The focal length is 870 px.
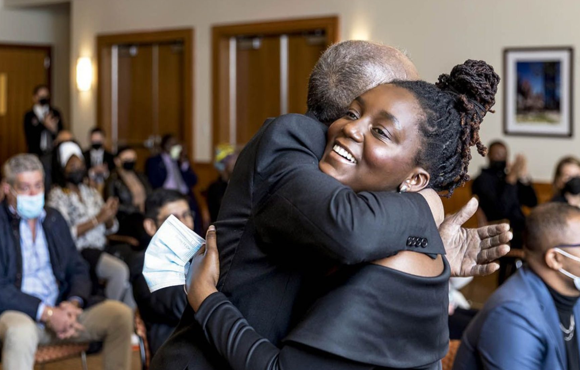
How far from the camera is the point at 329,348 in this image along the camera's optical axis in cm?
139

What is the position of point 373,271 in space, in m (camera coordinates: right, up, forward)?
(0.13, -0.14, 1.42)

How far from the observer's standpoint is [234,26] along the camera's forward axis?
37.4 feet

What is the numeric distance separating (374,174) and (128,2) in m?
11.9

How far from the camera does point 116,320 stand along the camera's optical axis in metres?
4.57

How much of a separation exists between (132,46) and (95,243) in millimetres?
7094

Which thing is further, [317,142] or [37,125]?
[37,125]

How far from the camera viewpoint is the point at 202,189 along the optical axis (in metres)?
11.0

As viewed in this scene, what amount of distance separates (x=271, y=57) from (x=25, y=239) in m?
7.10

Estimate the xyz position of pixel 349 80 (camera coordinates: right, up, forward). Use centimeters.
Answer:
(11, 20, 165)

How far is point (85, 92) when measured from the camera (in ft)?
44.7

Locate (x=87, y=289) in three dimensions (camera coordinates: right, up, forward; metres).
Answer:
(-1.09, -0.56, 4.68)

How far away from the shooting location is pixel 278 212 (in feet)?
4.74

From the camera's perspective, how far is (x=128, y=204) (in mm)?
7383

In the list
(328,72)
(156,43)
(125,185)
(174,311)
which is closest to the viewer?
(328,72)

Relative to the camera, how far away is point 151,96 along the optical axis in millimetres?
12949

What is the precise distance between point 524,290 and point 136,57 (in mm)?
10662

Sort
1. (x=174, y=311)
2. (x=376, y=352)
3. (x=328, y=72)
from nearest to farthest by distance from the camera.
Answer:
1. (x=376, y=352)
2. (x=328, y=72)
3. (x=174, y=311)

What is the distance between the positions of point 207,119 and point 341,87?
1028 cm

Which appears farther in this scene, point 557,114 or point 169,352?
point 557,114

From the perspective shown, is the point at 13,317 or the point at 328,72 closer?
the point at 328,72

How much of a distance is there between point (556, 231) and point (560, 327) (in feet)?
1.30

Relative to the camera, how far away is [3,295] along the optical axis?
4.32 metres
